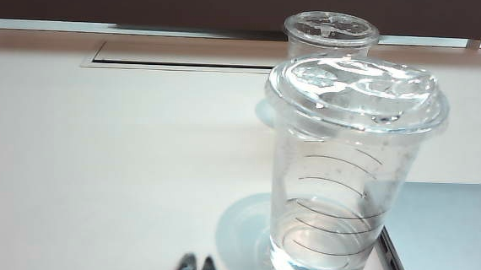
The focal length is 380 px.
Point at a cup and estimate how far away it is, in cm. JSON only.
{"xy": [356, 116], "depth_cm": 17.9}
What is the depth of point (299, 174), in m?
0.211
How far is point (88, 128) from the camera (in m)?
0.425
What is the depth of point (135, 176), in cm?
35.9
